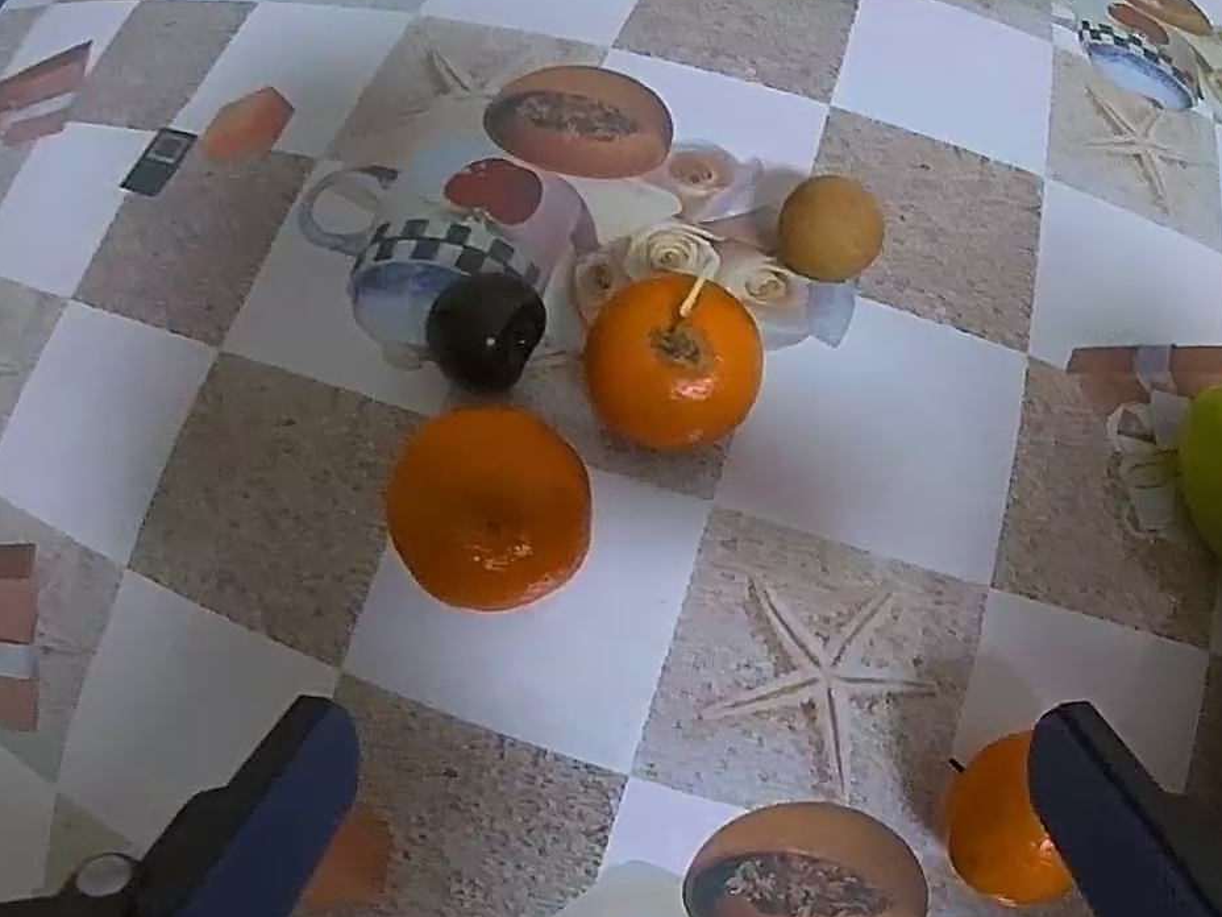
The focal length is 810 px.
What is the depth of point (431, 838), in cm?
15.4
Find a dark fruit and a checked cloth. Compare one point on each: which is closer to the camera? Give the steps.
Dark fruit: pixel (486, 331), depth ≈ 16.9 cm
Checked cloth: pixel (54, 225), depth ≈ 19.6 cm
Depths: 16.9 < 19.6
Closer to the camera: dark fruit
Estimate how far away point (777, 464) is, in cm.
18.3
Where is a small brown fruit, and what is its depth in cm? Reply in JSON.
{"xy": [831, 228], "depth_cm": 18.1}
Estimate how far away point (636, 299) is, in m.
0.161
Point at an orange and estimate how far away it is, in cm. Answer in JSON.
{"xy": [1009, 818], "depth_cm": 13.4}
